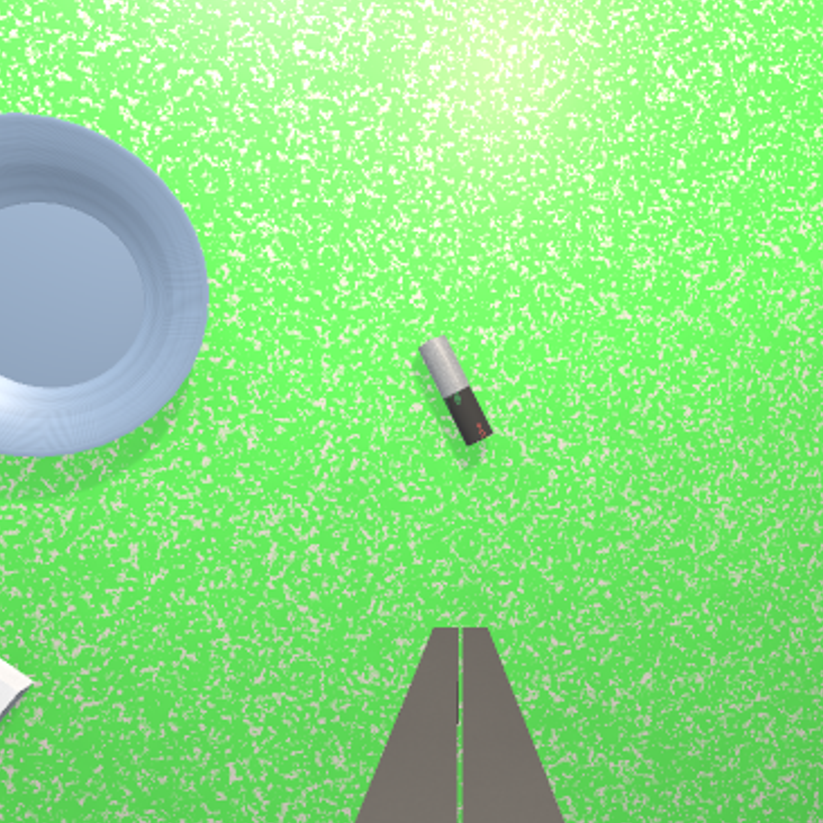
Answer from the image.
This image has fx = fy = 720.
For the tool tip to get to the plate at column 23, row 284, move it 23.8 cm to the left, 3.6 cm up and 29.2 cm forward.
Distance from the claw tips to the battery at column 455, row 390 is estimated at 29.0 cm.
Along where the gripper points, the separation between its tips and pixel column 493, row 73 is 37.9 cm.
The TCP, moving up or down in the tool frame to center on pixel column 493, row 73, needs to go 14.7 cm up.
